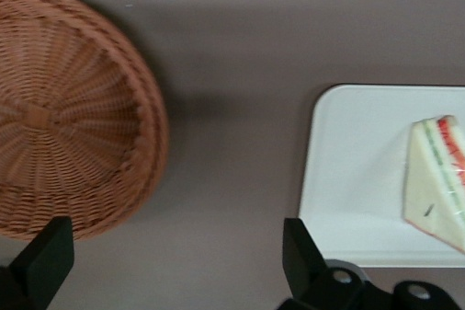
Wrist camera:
Relative to the jaws and in their own frame, the basket at (30, 112) is 18.5 cm to the left, 0.7 cm up and 24.1 cm forward.
In this image, the tray at (352, 186) sits on the gripper's right.
Moving straight along its axis, the tool tip reaches the level of the sandwich at (444, 180) after 21.7 cm.
The range from the camera to the tray at (352, 186) is 45.5 cm.
